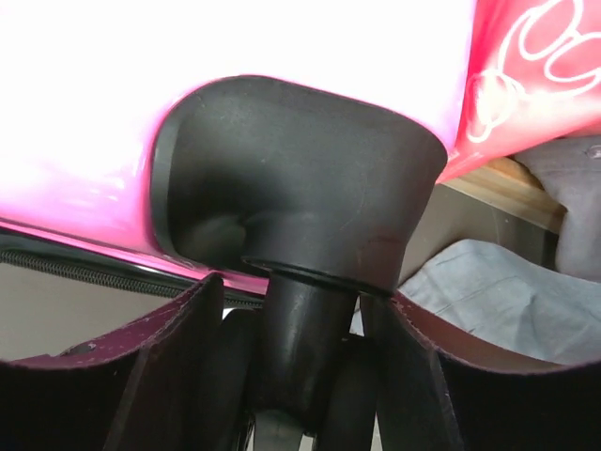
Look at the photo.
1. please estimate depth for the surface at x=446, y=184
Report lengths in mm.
322
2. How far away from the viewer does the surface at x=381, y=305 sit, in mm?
111
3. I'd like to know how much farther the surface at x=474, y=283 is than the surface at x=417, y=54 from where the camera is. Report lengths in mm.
211
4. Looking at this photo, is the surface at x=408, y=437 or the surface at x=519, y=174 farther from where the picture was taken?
surface at x=519, y=174
